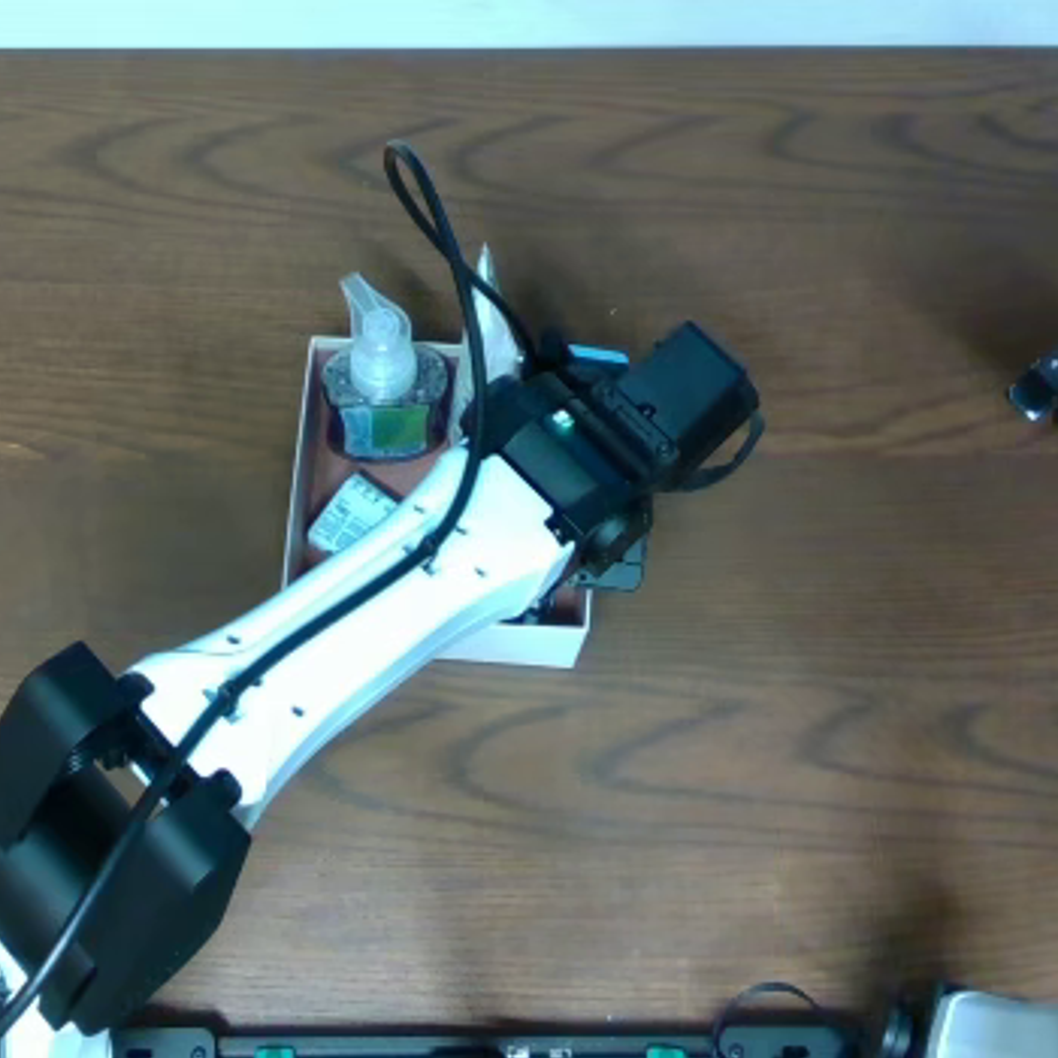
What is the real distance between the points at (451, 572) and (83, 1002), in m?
0.198
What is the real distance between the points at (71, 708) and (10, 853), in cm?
7.1
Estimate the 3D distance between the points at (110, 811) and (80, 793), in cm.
1.3
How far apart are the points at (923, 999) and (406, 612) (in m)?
0.406
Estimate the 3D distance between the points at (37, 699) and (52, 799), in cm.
5.8
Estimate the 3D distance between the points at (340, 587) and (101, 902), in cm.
13.5
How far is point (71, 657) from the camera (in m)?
0.457
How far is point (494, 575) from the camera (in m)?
0.518
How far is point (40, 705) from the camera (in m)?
0.449
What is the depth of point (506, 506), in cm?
53.2
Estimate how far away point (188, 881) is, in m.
0.429
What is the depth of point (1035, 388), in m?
0.694
